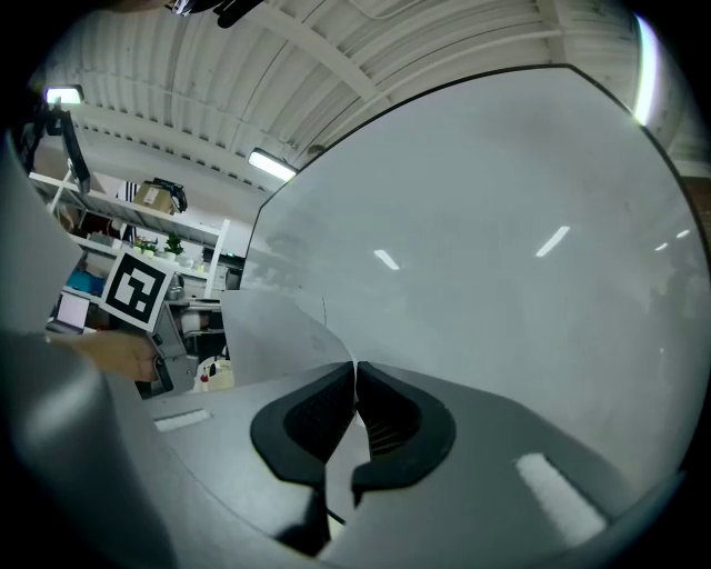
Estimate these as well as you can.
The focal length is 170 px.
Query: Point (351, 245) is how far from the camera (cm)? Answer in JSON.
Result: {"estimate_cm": 26.3}
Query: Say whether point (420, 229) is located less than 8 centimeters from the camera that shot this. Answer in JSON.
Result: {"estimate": false}
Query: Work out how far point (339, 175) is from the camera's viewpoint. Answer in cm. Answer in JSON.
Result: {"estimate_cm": 34.5}
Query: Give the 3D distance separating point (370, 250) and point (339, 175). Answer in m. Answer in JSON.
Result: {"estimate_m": 0.234}
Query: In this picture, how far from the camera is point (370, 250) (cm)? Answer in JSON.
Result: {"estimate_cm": 23.6}
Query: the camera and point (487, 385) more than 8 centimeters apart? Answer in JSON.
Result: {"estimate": true}
